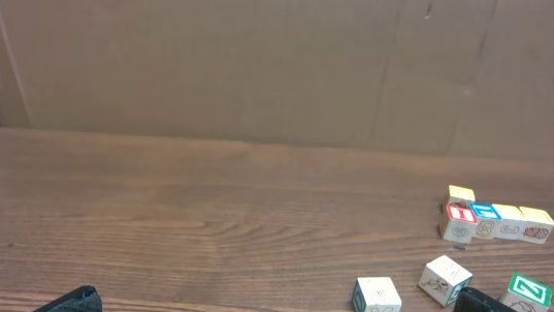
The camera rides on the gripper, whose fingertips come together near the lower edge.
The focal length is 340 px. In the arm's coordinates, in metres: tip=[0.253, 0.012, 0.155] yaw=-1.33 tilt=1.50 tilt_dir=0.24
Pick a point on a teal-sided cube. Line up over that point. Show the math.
Teal-sided cube: at (526, 298)
Going straight down, the gripper lands: below the picture
Gap right in the picture ≈ 0.228 m
Gap up in the picture ≈ 0.136 m
Picture right, in the arm's axes = (cos(yaw), sin(yaw)) = (cos(-1.33), sin(-1.33)) = (0.238, -0.971)
Picture up, in the arm's axes = (-sin(yaw), cos(yaw)) = (0.971, 0.238)
Move = gap right * picture right + gap up * picture up = 0.228 * (0.238, -0.971) + 0.136 * (0.971, 0.238) = (0.186, -0.189) m
Goal = tip + move = (0.253, 0.012) + (0.186, -0.189) = (0.439, -0.177) m
Length of the move = sqrt(0.186^2 + (-0.189)^2) = 0.265 m
Already lined up (within 0.02 m)? 0.265 >= 0.02, so no
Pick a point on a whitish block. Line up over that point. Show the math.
Whitish block: at (376, 298)
Going straight down, the gripper lands: below the picture
Gap right in the picture ≈ 0.095 m
Gap up in the picture ≈ 0.129 m
Picture right, in the arm's axes = (cos(yaw), sin(yaw)) = (cos(-1.33), sin(-1.33)) = (0.238, -0.971)
Picture up, in the arm's axes = (-sin(yaw), cos(yaw)) = (0.971, 0.238)
Move = gap right * picture right + gap up * picture up = 0.095 * (0.238, -0.971) + 0.129 * (0.971, 0.238) = (0.148, -0.062) m
Goal = tip + move = (0.253, 0.012) + (0.148, -0.062) = (0.401, -0.050) m
Length of the move = sqrt(0.148^2 + (-0.062)^2) = 0.160 m
Already lined up (within 0.02 m)? 0.160 >= 0.02, so no
